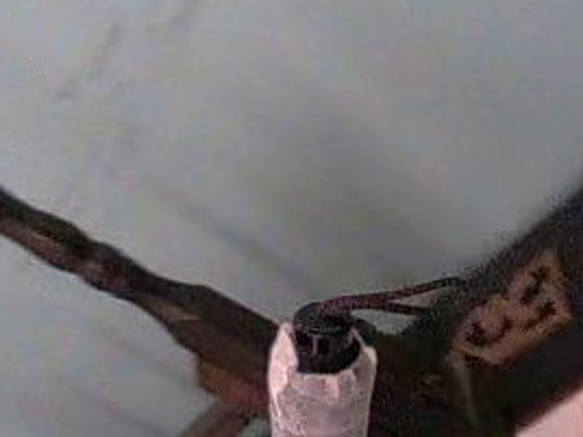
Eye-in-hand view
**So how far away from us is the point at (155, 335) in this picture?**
The point at (155, 335) sits about 41.7 centimetres away.

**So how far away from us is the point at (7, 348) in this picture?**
The point at (7, 348) sits about 42.4 centimetres away.

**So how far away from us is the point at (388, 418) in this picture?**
The point at (388, 418) sits about 26.1 centimetres away.

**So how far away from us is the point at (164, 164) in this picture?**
The point at (164, 164) sits about 35.0 centimetres away.

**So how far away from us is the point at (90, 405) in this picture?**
The point at (90, 405) sits about 45.3 centimetres away.

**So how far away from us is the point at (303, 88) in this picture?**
The point at (303, 88) sits about 32.7 centimetres away.

